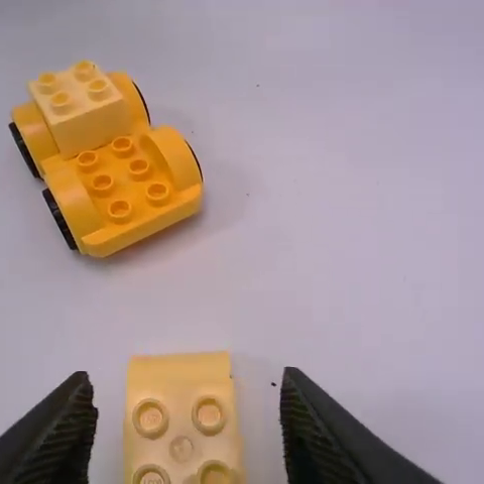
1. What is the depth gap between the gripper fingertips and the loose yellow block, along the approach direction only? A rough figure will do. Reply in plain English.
Only counting the approach direction, the loose yellow block is forward of the fingertip plane by 0.01 m.
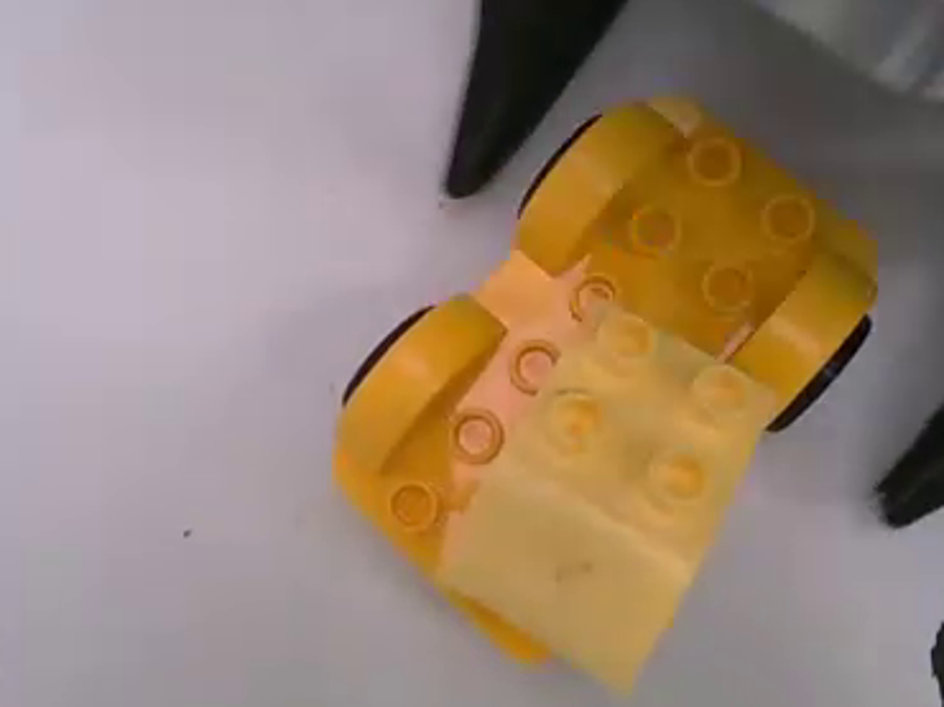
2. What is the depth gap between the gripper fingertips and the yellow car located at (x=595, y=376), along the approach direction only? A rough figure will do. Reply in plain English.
Only counting the approach direction, the yellow car located at (x=595, y=376) is forward of the fingertip plane by 0.07 m.
